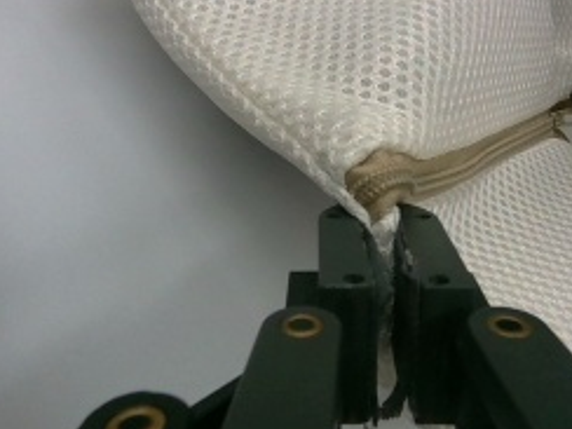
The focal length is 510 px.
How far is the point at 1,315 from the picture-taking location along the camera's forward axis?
13.8cm

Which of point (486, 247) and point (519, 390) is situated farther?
point (486, 247)

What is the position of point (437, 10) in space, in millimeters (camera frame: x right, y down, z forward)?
(42, -57, 138)

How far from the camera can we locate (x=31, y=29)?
0.704 feet

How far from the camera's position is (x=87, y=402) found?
12.9 centimetres

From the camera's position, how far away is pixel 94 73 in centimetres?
20.6

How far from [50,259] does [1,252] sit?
0.042 ft

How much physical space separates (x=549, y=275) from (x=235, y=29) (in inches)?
4.16

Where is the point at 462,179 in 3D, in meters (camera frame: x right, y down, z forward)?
(0.056, -0.011, 0.156)

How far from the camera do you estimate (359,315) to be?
0.077m

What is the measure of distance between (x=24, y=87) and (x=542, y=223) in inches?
7.24

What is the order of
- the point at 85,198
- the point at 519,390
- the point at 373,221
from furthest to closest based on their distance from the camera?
the point at 85,198, the point at 373,221, the point at 519,390

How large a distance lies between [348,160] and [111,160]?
4.20 inches

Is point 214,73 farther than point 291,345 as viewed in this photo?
Yes

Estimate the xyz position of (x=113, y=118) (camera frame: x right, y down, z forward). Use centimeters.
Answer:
(-6.3, -3.5, 19.3)

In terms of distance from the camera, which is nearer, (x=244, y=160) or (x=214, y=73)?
(x=214, y=73)

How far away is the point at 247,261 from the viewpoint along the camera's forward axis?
0.166 metres

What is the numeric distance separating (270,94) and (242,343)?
7.3cm

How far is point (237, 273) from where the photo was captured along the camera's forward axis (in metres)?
0.162

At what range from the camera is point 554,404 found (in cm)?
5.2

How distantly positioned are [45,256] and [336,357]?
116 mm

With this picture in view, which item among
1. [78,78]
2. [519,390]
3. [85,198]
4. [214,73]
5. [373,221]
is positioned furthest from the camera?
[78,78]

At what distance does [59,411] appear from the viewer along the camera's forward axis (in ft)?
0.414
